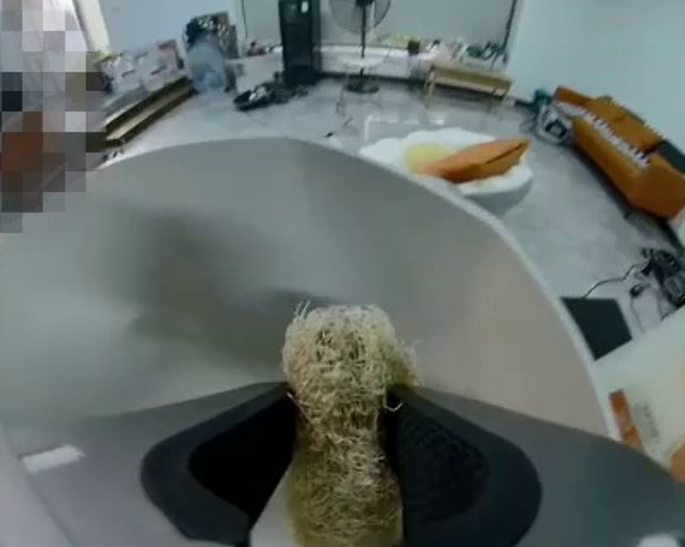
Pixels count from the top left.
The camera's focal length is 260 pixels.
> which of the spot at pixel (177, 79) and the spot at pixel (558, 110) does the camera see from farther away
The spot at pixel (177, 79)
> ok so the spot at pixel (177, 131) and the spot at pixel (315, 88), which one is further away from the camera in this shot
The spot at pixel (315, 88)
> Give the range difference of the spot at pixel (388, 36) relative to the spot at pixel (543, 122). Give it in meters.
0.53 m
